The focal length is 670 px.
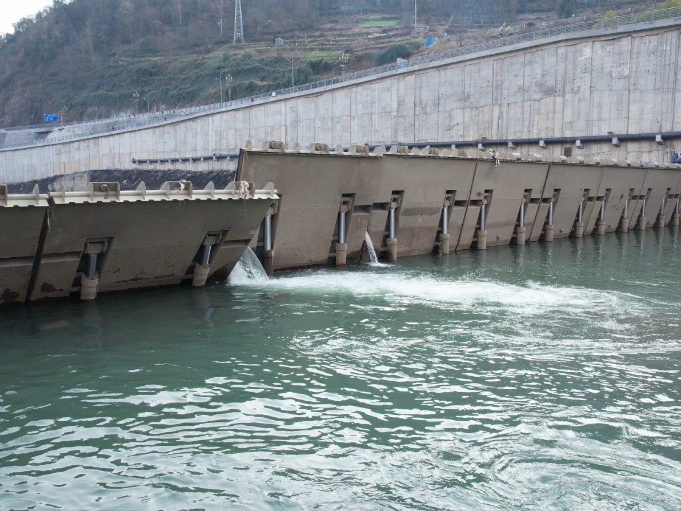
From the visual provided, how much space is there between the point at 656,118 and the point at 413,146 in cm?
1900

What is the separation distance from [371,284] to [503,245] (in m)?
11.3

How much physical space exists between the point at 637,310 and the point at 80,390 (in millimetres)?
10480

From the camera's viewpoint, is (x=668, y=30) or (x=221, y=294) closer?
(x=221, y=294)

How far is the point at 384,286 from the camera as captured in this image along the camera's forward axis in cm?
1587

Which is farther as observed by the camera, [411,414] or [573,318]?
[573,318]

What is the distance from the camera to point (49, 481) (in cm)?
576

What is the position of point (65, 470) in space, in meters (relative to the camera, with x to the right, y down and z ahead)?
(-2.48, 1.93, 5.98)

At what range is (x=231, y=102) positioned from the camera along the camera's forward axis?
2649 inches

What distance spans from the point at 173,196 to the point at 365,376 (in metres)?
6.48

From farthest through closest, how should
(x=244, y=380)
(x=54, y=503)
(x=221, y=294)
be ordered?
(x=221, y=294) > (x=244, y=380) > (x=54, y=503)

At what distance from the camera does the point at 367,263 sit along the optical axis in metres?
19.9

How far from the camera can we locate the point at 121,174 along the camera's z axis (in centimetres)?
7130

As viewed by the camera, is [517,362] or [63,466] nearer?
[63,466]

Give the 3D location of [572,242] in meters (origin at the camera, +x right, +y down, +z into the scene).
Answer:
(9.56, -0.56, 28.21)

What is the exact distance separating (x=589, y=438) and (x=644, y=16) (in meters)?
44.6

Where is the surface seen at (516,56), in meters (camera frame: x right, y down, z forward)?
(12.57, -14.22, 48.62)

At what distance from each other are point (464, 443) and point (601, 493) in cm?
138

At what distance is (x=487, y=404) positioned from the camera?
7781 mm

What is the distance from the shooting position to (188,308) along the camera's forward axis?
13178 millimetres

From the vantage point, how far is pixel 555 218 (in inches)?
1113

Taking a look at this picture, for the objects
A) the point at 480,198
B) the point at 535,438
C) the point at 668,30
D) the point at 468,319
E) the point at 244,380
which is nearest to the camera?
the point at 535,438

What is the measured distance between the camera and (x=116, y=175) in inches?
2806
